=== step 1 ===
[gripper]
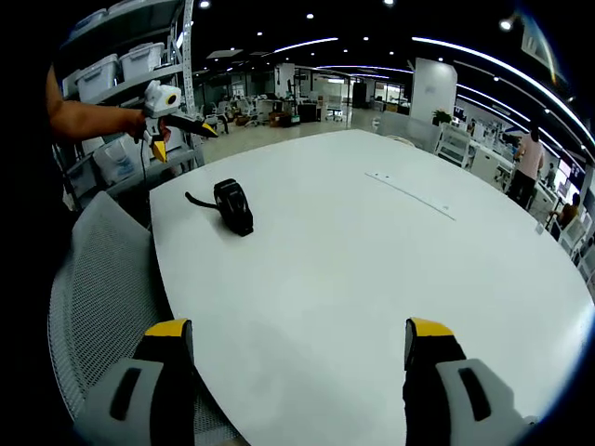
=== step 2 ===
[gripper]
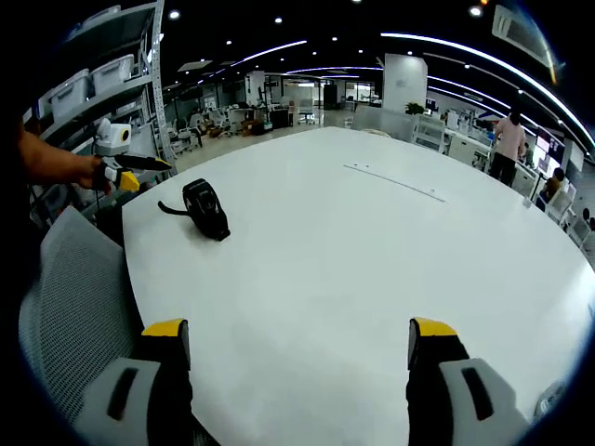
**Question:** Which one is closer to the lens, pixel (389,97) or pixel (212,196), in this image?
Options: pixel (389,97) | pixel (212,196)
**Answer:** pixel (212,196)

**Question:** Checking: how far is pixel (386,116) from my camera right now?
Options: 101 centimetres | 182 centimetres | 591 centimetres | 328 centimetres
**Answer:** 101 centimetres

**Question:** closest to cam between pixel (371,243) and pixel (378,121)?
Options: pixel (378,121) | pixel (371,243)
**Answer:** pixel (371,243)

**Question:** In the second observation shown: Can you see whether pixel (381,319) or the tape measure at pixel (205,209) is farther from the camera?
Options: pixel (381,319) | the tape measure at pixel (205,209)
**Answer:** the tape measure at pixel (205,209)

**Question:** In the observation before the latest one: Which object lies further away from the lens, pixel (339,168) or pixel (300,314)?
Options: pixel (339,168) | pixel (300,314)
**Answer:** pixel (339,168)

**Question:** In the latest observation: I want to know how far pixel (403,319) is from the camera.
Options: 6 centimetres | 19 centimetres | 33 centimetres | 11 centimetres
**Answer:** 19 centimetres

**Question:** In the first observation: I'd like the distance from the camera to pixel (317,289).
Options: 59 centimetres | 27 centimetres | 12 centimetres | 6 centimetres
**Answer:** 27 centimetres

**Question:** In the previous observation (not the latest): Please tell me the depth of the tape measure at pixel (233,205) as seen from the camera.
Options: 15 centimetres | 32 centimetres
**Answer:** 32 centimetres

